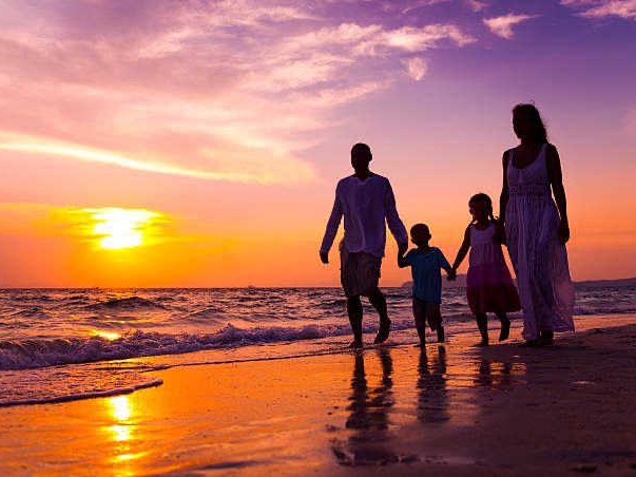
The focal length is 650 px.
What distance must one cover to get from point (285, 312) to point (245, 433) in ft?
55.4

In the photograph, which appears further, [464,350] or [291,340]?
[291,340]

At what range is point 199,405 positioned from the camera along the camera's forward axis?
381cm

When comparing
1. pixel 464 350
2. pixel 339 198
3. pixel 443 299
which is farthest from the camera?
pixel 443 299

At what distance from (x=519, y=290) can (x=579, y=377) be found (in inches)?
94.8

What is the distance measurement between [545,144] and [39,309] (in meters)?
15.8

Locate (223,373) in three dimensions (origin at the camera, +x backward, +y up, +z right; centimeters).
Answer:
(-571, -118, -83)

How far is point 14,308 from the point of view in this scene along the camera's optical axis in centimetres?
2060

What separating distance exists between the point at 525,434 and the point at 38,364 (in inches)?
259

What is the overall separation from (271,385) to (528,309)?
3130 mm

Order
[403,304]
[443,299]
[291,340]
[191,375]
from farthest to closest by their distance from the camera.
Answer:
[443,299] → [403,304] → [291,340] → [191,375]

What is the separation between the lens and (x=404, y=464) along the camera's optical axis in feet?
7.19

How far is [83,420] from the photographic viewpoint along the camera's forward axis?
3.48 m

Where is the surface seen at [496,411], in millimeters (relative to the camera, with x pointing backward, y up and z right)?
(-3081, -818, 845)

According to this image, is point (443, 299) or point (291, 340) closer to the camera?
point (291, 340)

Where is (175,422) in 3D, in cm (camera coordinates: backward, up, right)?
(-326, -92, -72)

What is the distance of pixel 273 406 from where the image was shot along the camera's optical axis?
361cm

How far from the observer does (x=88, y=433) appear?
310 centimetres

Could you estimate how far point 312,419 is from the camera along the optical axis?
10.2ft

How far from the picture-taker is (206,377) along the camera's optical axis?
541 centimetres

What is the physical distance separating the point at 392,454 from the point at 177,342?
7620 millimetres

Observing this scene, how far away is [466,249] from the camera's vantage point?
8.07 meters

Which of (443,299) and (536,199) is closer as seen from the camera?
(536,199)
